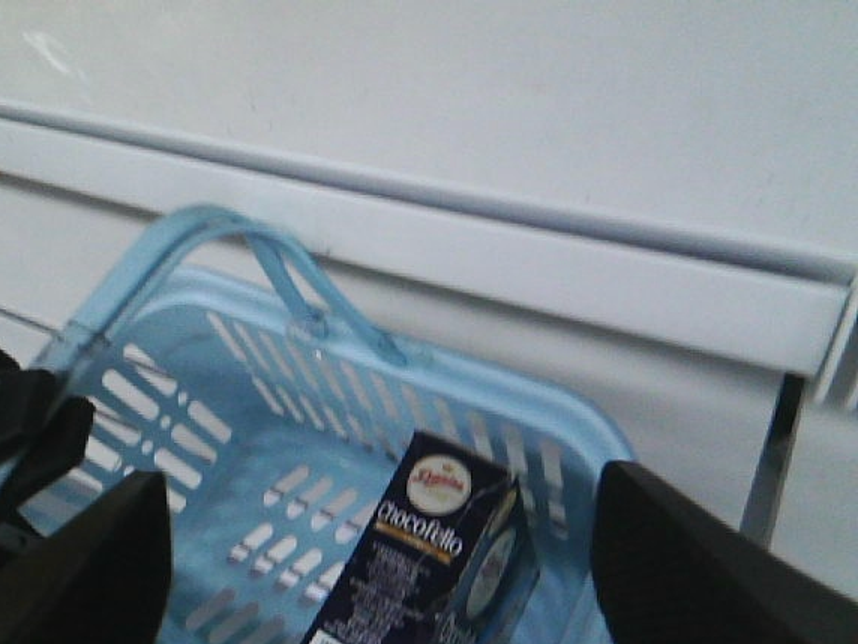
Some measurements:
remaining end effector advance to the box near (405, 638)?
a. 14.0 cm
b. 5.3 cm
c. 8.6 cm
c

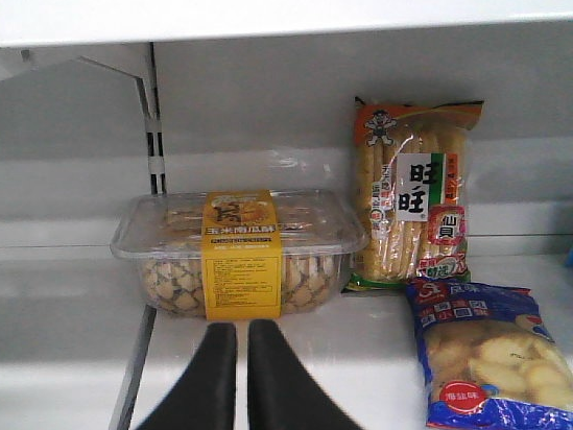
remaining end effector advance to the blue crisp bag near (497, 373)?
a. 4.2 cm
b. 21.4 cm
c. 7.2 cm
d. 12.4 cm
b

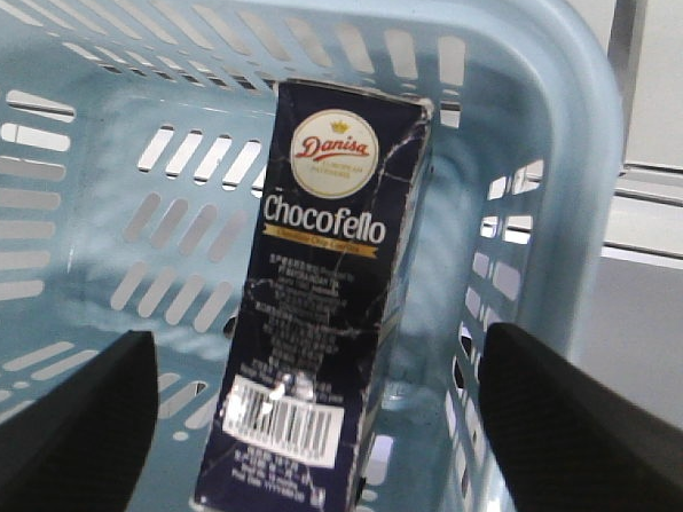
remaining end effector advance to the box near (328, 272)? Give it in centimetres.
2.7 cm

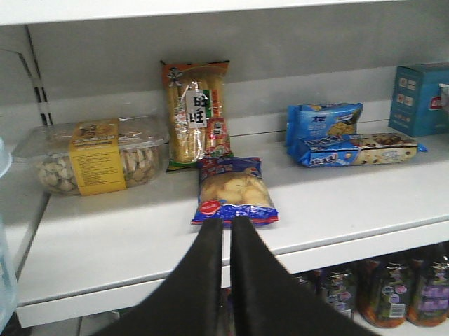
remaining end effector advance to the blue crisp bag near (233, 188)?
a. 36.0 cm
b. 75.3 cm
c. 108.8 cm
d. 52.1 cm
a

